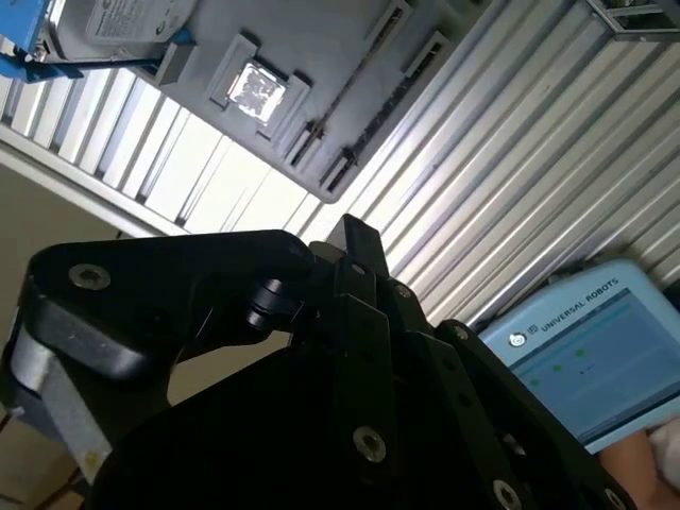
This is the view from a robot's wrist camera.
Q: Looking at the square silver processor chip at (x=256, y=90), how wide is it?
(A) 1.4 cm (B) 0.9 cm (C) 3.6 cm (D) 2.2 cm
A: C
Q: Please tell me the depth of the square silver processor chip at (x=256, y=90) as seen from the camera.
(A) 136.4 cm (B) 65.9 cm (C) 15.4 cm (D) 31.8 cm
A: D
